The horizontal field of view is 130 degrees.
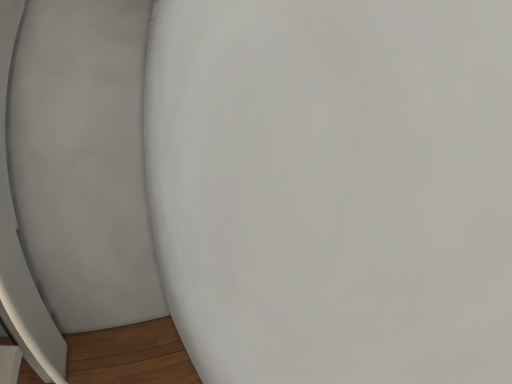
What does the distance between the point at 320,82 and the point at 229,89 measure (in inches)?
4.83

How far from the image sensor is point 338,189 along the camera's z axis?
0.119m

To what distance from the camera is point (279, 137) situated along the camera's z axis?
0.518 feet

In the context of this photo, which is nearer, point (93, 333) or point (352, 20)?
point (352, 20)

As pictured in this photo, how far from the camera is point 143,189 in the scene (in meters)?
1.228

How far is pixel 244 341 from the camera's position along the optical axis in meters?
0.268

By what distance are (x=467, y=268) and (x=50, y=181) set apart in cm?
150.2

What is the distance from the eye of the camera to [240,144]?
207 millimetres

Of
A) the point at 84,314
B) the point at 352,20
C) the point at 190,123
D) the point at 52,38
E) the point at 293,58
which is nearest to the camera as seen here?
the point at 352,20

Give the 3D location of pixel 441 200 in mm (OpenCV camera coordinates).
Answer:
(76, 3, 71)

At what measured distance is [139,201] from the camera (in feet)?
4.024

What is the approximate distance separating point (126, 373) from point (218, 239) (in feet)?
4.506

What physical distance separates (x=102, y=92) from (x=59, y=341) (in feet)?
5.197

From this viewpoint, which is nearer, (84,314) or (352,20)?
(352,20)

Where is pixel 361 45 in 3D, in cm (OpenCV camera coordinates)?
(5.4, -7.4, 9.0)

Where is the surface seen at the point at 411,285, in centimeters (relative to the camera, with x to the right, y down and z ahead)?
(7.4, 4.5, 8.4)

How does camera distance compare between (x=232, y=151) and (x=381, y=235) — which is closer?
(x=381, y=235)

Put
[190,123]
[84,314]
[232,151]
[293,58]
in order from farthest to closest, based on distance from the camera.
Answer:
1. [84,314]
2. [190,123]
3. [232,151]
4. [293,58]

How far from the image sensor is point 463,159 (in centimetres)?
6.1

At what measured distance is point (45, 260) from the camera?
0.921 meters

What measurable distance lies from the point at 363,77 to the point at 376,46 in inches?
0.71

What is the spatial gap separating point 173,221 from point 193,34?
1.456 feet

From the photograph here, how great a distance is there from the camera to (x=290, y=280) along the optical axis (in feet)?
0.545
